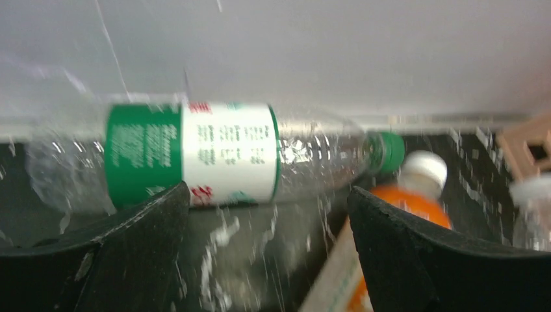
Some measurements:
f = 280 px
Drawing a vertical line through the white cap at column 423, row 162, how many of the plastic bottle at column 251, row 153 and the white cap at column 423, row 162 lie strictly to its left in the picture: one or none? one
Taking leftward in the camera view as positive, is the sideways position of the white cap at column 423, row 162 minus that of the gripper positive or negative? negative
